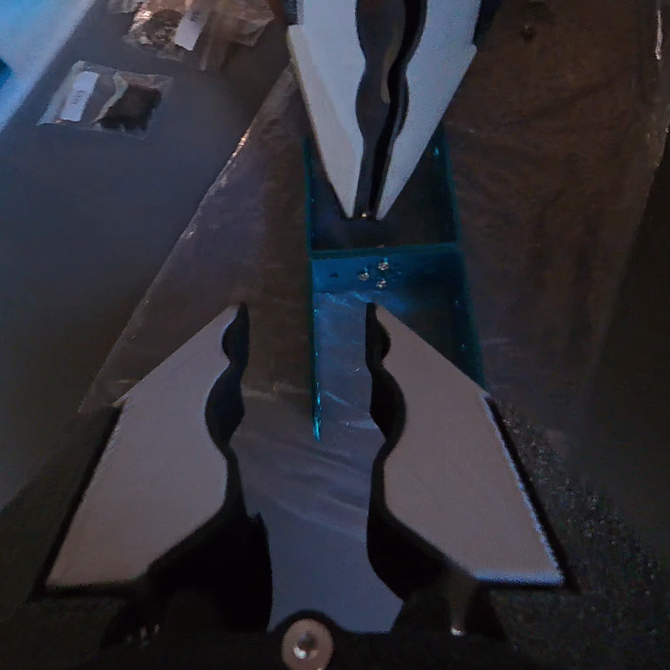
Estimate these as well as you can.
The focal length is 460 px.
Depth-wise, which is further back, the point at (x=311, y=64) or the point at (x=215, y=367)? -> The point at (x=311, y=64)
How far does the camera sit from the point at (x=460, y=130)? -> Roughly 0.215 m
If you stretched a string from the point at (x=311, y=64) straight to the point at (x=234, y=473), how long would it be? -> Roughly 0.133 m
camera to the point at (x=647, y=124) longer than camera to the point at (x=543, y=454)? Answer yes or no. -> Yes
Judge whether the point at (x=234, y=473) lies more than 0.12 m away from the camera. Answer yes or no. -> No
How much distance lies between the point at (x=647, y=124) and the point at (x=215, y=367), point to point? -> Roughly 0.220 m
